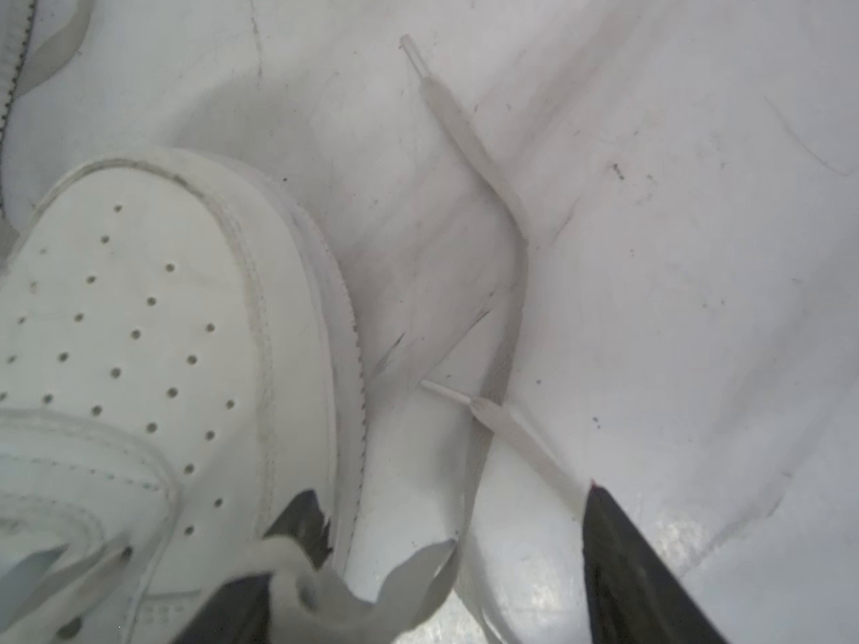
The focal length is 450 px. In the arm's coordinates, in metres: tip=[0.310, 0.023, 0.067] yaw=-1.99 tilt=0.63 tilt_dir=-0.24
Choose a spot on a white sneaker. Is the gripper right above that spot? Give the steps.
White sneaker: pixel (153, 399)
Where the gripper would land: (478, 449)
Gap right in the image ~ -0.068 m
Gap up in the image ~ 0.021 m
Image right, in the arm's axes = (cos(yaw), sin(yaw)) = (cos(-1.99), sin(-1.99)) = (-0.407, -0.913)
Image up, in the arm's axes = (-sin(yaw), cos(yaw)) = (0.913, -0.407)
Move = gap right * image right + gap up * image up = -0.068 * (-0.407, -0.913) + 0.021 * (0.913, -0.407) = (0.047, 0.054) m
Goal = tip + move = (0.310, 0.023) + (0.047, 0.054) = (0.357, 0.077) m
Distance to move = sqrt(0.047**2 + 0.054**2) = 0.072 m
Lined up (within 0.02 m)? 0.072 >= 0.02, so no
